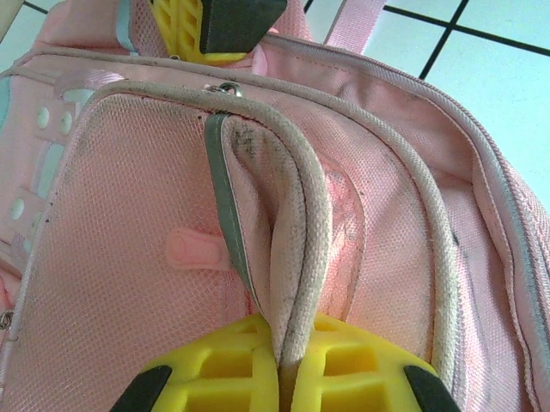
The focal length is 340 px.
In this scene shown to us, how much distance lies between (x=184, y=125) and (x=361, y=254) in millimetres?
76

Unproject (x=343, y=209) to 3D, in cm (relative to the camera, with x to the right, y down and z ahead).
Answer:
(2.2, 0.1, 10.8)

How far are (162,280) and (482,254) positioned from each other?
0.12m

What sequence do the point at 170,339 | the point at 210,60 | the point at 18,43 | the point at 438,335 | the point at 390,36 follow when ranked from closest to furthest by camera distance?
the point at 438,335 < the point at 170,339 < the point at 210,60 < the point at 390,36 < the point at 18,43

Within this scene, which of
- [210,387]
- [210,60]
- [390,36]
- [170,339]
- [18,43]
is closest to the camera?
[210,387]

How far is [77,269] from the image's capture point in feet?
0.46

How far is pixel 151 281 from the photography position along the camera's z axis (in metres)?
0.13

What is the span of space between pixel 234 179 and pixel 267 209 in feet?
0.05

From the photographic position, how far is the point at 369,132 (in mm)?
117

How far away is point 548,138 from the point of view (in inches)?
7.49

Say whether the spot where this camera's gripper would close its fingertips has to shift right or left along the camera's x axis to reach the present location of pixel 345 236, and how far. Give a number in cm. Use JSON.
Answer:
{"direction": "right", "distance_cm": 2.1}

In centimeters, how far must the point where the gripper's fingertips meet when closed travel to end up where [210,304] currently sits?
3.2

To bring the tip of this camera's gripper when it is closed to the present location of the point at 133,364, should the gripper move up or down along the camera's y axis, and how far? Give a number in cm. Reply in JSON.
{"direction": "down", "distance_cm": 2.3}

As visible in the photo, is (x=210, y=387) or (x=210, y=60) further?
(x=210, y=60)

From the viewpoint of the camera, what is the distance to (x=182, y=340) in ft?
0.39

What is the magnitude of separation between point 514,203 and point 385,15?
0.17 m

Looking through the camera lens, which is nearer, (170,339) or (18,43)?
(170,339)

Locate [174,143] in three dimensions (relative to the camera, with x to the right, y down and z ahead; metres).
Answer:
(-0.036, -0.024, 0.125)

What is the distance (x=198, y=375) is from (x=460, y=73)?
0.750ft

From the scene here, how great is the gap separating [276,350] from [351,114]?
86 mm

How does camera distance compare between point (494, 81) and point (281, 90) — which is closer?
point (281, 90)

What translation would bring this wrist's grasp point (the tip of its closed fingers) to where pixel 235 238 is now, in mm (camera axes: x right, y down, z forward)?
(-13, -25, 7)

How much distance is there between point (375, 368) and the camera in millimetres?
64

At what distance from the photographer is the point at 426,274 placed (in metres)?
0.10

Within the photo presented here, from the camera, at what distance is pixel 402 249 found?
0.339 feet

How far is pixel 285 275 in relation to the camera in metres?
0.08

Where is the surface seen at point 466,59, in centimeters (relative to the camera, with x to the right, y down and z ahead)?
(12.1, -9.3, 21.1)
